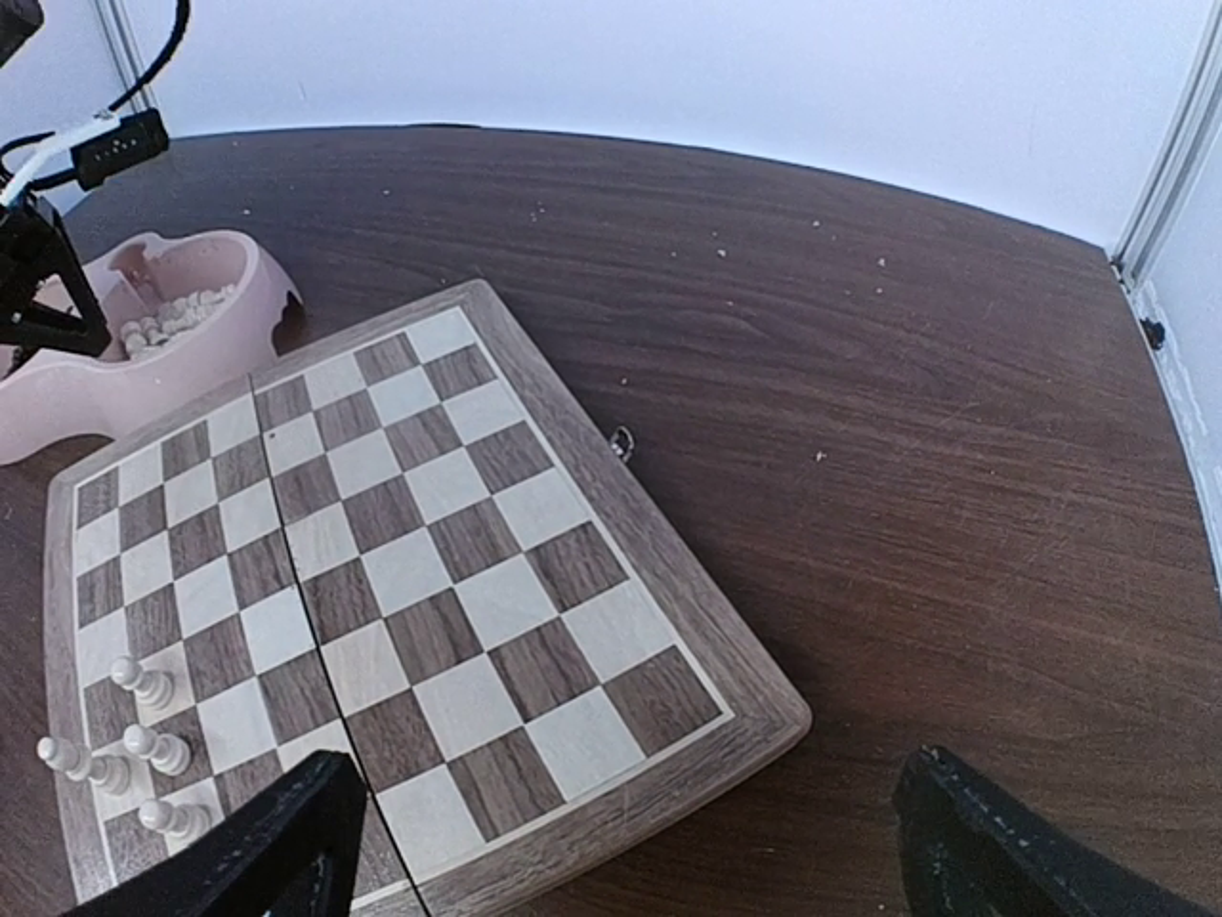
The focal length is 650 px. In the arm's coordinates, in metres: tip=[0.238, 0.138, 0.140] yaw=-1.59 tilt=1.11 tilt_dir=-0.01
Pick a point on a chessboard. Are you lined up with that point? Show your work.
Chessboard: at (384, 553)
Where the gripper would land if lowered straight down: (640, 859)
Gap right in the image ≈ -0.098 m
Gap up in the image ≈ 0.110 m
Image right, in the arm's axes = (cos(yaw), sin(yaw)) = (cos(-1.59), sin(-1.59)) = (-0.019, -1.000)
Image up, in the arm's axes = (-sin(yaw), cos(yaw)) = (1.000, -0.019)
Move = gap right * image right + gap up * image up = -0.098 * (-0.019, -1.000) + 0.110 * (1.000, -0.019) = (0.112, 0.096) m
Goal = tip + move = (0.238, 0.138) + (0.112, 0.096) = (0.350, 0.234) m
Length of the move = sqrt(0.112^2 + 0.096^2) = 0.148 m
Lined up (within 0.02 m)? 0.148 >= 0.02, so no
